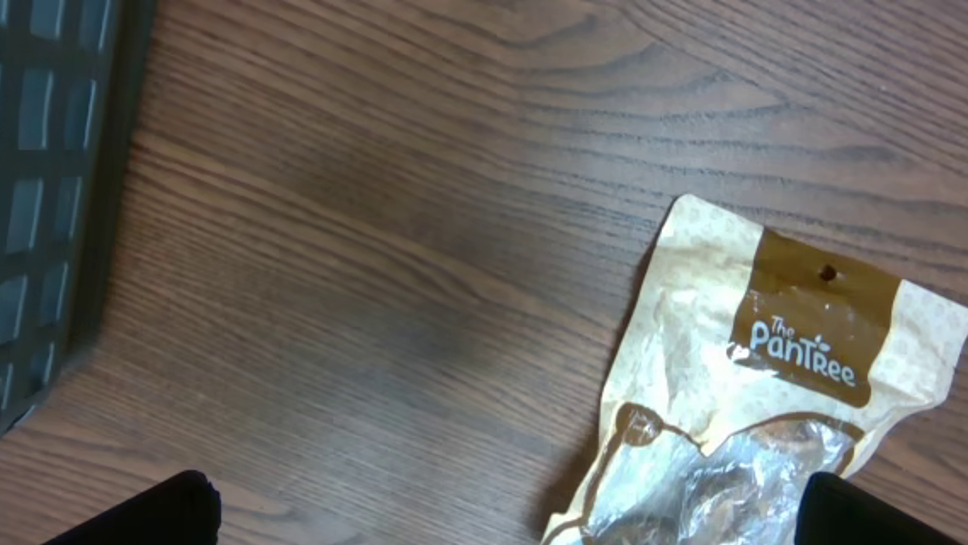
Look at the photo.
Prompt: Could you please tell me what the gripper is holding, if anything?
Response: It doesn't appear to be holding anything.

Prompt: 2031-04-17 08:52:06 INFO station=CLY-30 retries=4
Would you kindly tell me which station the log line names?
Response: CLY-30

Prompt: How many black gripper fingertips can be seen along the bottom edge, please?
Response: Two

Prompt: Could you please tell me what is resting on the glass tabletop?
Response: The surface is wood-grained, not glass; a packet and a basket are on it.

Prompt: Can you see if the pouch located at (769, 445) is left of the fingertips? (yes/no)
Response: no

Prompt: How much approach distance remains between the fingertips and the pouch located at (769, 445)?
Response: About 13 centimetres along the axis.

